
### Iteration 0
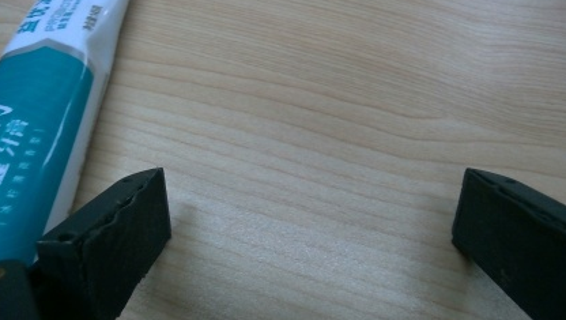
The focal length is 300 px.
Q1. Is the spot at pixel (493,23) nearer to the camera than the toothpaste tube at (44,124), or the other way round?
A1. The toothpaste tube at (44,124)

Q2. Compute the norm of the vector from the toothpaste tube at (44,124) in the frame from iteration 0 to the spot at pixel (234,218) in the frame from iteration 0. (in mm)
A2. 68 millimetres


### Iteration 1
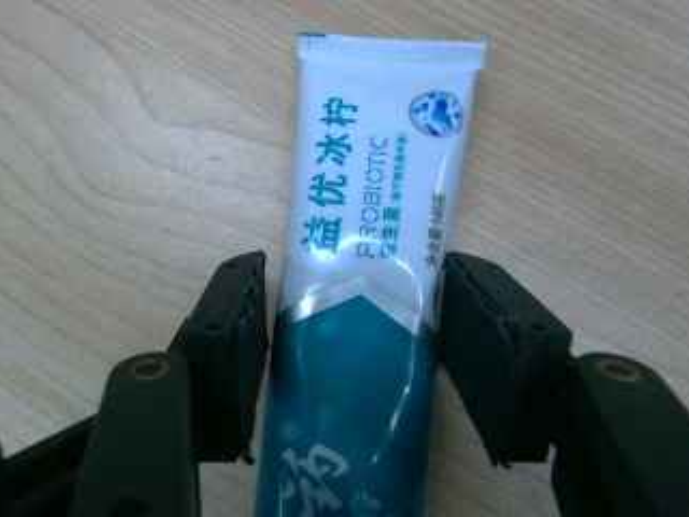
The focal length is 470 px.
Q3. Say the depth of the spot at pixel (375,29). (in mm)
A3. 128 millimetres

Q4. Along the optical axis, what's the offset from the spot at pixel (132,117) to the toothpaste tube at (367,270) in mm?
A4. -24 millimetres

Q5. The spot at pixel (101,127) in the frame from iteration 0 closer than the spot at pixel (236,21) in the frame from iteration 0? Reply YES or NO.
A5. YES

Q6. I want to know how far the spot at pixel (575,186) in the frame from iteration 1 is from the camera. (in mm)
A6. 121 millimetres


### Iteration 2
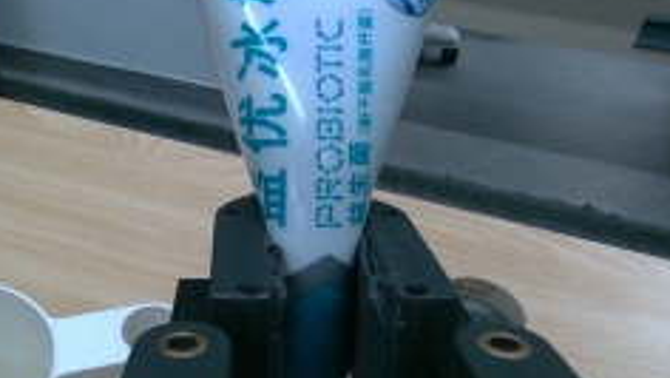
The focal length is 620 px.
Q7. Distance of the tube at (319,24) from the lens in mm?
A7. 80 millimetres


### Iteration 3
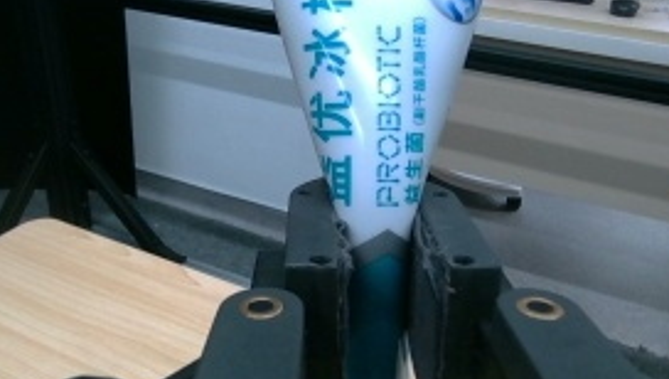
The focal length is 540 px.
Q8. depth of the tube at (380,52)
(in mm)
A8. 82 millimetres


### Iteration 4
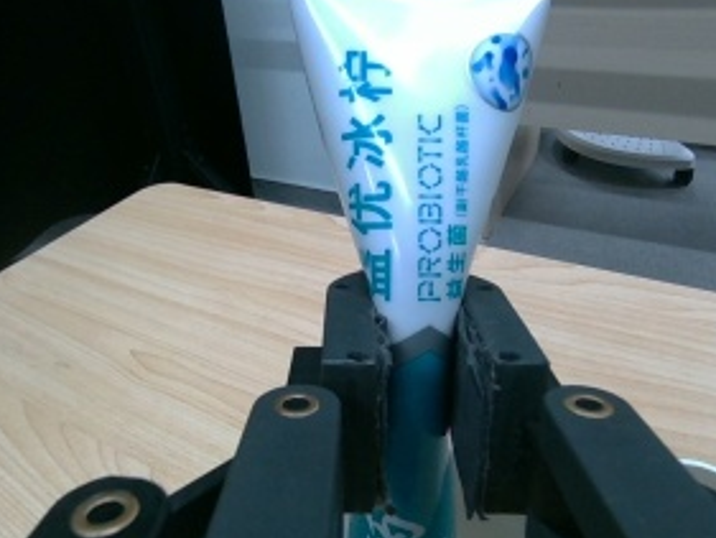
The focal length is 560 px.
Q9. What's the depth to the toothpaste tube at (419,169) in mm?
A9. 82 millimetres

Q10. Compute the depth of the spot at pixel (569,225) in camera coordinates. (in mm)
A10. 1535 millimetres

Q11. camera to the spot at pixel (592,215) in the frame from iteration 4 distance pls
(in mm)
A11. 1565 millimetres


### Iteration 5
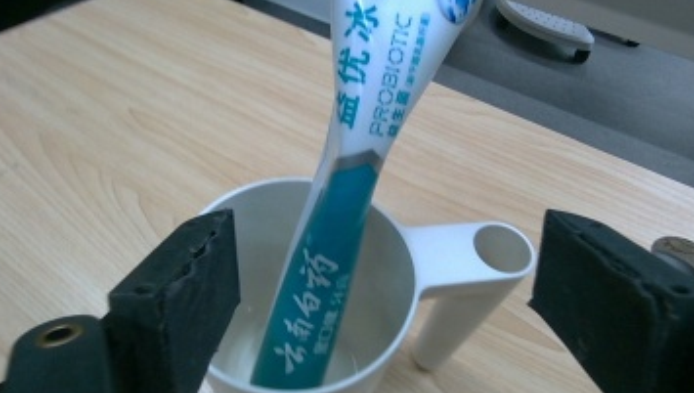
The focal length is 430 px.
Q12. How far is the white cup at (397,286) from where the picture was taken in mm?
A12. 142 millimetres

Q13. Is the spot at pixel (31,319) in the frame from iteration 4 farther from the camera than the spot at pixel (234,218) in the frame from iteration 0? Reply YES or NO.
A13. YES

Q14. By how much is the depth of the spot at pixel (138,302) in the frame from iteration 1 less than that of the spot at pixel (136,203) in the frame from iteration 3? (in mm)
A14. 1649 millimetres

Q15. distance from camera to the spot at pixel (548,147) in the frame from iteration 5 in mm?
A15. 332 millimetres

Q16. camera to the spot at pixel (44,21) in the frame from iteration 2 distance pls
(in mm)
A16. 1575 millimetres

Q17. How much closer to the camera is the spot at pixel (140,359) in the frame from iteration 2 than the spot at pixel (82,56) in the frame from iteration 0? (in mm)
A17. 47 millimetres

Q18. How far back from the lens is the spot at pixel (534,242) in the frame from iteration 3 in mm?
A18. 1738 millimetres

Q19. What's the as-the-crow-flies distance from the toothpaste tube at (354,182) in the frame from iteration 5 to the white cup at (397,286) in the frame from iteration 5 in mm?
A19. 48 millimetres

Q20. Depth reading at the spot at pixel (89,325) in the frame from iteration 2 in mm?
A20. 194 millimetres

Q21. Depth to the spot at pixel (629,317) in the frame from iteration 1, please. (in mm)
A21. 116 millimetres

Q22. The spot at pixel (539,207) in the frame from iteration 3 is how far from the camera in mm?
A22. 1934 millimetres

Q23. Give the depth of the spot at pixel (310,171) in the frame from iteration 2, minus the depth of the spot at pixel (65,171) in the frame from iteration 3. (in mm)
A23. -1381 millimetres

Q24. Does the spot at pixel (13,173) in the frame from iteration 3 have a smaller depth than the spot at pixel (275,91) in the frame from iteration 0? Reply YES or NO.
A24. NO

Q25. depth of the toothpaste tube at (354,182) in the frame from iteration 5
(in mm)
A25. 111 millimetres

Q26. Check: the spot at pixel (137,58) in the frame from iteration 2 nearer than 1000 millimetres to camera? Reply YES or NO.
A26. NO

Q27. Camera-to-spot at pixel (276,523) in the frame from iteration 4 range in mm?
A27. 51 millimetres

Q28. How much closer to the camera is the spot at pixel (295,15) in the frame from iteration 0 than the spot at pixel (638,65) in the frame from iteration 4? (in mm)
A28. 984 millimetres

